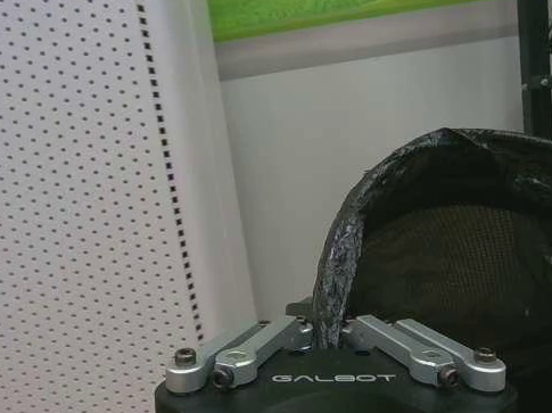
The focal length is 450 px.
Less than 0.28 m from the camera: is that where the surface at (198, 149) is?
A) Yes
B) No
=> B)
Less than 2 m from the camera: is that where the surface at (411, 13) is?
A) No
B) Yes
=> B)
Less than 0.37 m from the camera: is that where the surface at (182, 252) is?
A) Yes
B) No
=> B)
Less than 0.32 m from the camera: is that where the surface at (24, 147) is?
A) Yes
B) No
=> B)
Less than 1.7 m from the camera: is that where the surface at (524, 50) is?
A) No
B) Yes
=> B)
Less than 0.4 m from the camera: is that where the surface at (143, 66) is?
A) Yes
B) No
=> B)
